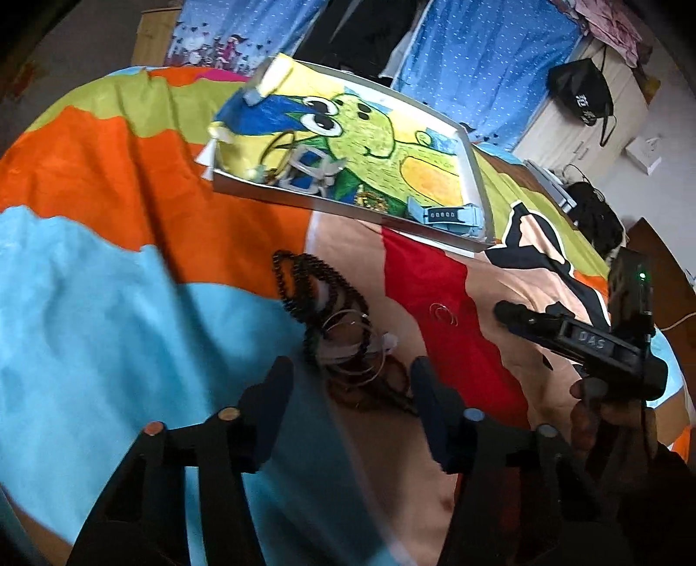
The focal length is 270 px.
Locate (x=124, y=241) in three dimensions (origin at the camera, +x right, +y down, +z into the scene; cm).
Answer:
(-16.4, -3.8, 14.0)

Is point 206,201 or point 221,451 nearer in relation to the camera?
point 221,451

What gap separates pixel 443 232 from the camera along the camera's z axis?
0.279m

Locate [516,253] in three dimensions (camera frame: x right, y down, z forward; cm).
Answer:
(29.3, -7.0, 40.1)

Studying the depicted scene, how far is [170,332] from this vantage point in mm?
125

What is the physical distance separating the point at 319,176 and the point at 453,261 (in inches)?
7.16

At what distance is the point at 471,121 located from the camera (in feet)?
2.943

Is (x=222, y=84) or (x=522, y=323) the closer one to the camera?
(x=522, y=323)

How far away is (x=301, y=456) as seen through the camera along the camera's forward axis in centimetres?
12.8

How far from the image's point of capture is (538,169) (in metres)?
0.969

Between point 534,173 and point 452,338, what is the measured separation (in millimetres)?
1278

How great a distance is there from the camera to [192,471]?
9.3 centimetres

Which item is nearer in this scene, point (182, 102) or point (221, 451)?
point (221, 451)

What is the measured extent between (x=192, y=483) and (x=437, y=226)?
1.060 feet

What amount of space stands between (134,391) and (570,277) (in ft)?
2.267

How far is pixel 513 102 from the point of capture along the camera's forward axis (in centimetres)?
77.0

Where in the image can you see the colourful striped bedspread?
[109, 305]

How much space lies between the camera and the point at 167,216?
17.5cm
